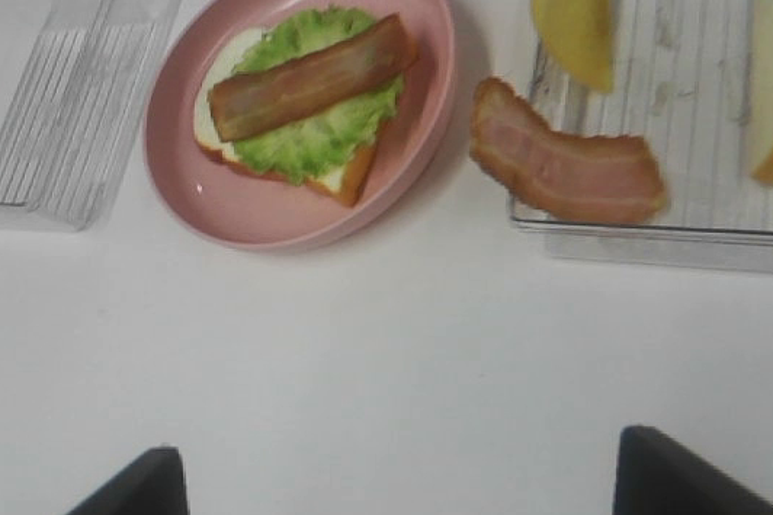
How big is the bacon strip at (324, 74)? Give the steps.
Real size ≈ 12.7 cm
Edge pixels: (212, 118), (414, 40)
Size in pixels = √((414 − 212)² + (118 − 40)²) = 217 px
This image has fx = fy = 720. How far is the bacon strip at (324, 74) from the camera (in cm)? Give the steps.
Depth = focal length × real size / size in pixels = 720 × 12.7 / 217 = 42.1 cm
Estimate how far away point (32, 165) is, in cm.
53.4
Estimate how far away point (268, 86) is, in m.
0.43
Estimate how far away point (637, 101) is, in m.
0.37
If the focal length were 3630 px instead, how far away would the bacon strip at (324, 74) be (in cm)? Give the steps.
Depth = focal length × real size / size in pixels = 3630 × 12.7 / 217 = 212.4 cm
